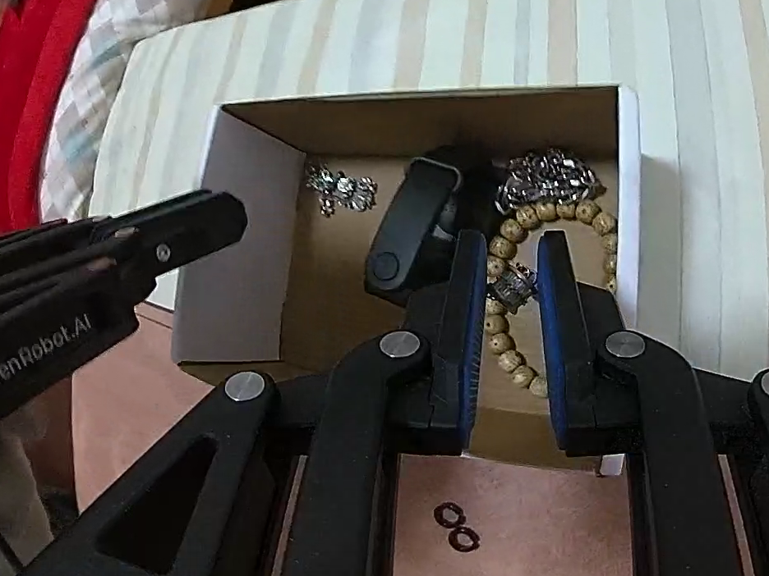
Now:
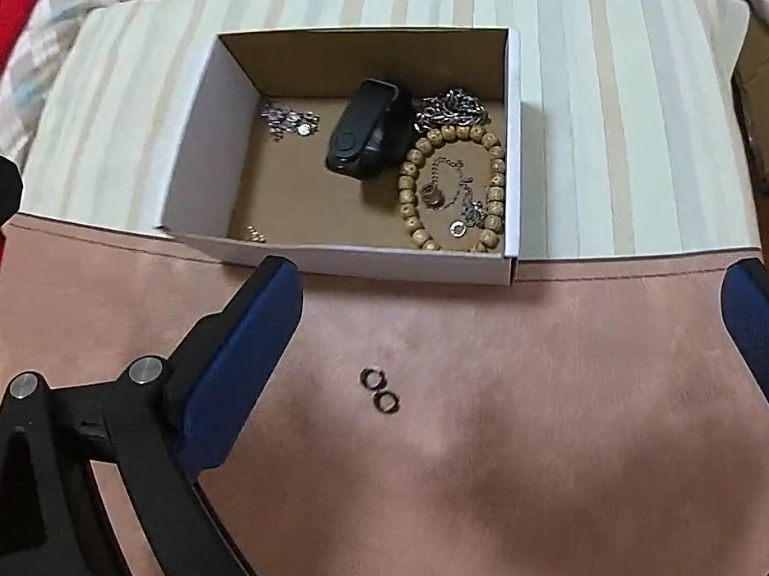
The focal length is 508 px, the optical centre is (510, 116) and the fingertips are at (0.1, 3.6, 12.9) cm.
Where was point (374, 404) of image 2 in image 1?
[450, 541]
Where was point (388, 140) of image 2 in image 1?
[464, 219]
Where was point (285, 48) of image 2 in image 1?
[321, 113]
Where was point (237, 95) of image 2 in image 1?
[275, 163]
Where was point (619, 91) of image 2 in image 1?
out of view
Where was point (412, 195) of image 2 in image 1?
[498, 302]
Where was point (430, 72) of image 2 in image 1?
[514, 132]
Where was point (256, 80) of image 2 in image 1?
[297, 142]
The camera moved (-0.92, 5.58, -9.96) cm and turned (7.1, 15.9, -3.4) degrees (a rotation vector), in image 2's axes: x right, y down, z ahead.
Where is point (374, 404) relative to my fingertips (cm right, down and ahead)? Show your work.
Match in image 1: (450, 541)
Lens distortion: too large to triangulate
Estimated depth ≈ 22.8 cm
Right of the camera ≈ -7.1 cm
Down from the camera ≈ 15.1 cm
From the fingertips = (right, down, depth) - fingertips = (-7.1, 15.1, 22.8) - (0.1, 3.6, 12.9) = (-7.2, 11.5, 9.9) cm
Between the fingers? no
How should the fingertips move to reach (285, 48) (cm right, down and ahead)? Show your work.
Match in image 1: (321, 113)
Lens distortion: significant, but it mostly cancels in the depth
Corrected for the turn = (321, 113) rotated by (-7.1, -15.9, 3.4) degrees = (133, 163)
Shift in x = 133 - 285 = -152 px
Pixels from centre = 133 - 510 = -377 px
Depth = (focal length × move right - pixels from centre × move ahead) / shift = (508 × (-0.92) - (-377) × (-9.96)) / (-152) = (-467.36 - 3754.92) / (-152) = -4222.28 / (-152) = 27.8 cm
Right of the camera ≈ -13.3 cm
Down from the camera ≈ -4.1 cm
From the fingertips = (right, down, depth) - fingertips = (-13.3, -4.1, 27.8) - (0.1, 3.6, 12.9) = (-13.4, -7.7, 14.9) cm
Between the fingers? no
